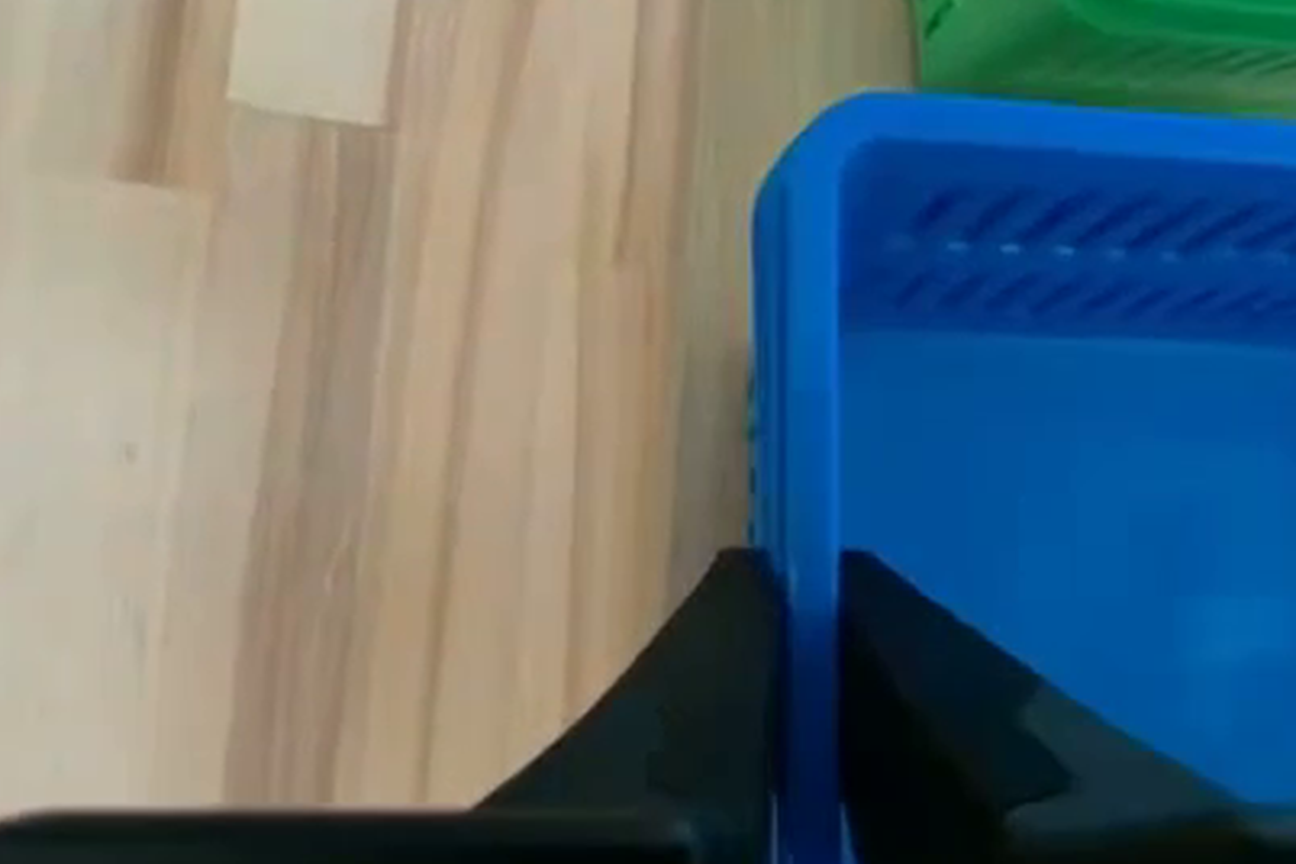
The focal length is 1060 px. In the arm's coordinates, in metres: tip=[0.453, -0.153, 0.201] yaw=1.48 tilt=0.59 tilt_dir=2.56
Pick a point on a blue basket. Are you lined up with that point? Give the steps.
Blue basket: pixel (1255, 391)
Going straight down, the gripper lands at: (529, 577)
Gap right in the picture ~ 0.096 m
Gap up in the picture ~ 0.032 m
Picture right, in the arm's axes = (cos(yaw), sin(yaw)) = (cos(1.48), sin(1.48)) = (0.091, 0.996)
Picture up, in the arm's axes = (-sin(yaw), cos(yaw)) = (-0.996, 0.091)
Move = gap right * picture right + gap up * picture up = 0.096 * (0.091, 0.996) + 0.032 * (-0.996, 0.091) = (-0.023, 0.099) m
New position = tip + move = (0.453, -0.153) + (-0.023, 0.099) = (0.430, -0.054) m
Length of the move = sqrt((-0.023)**2 + 0.099**2) = 0.102 m
Lined up (within 0.02 m)? 0.102 >= 0.02, so no
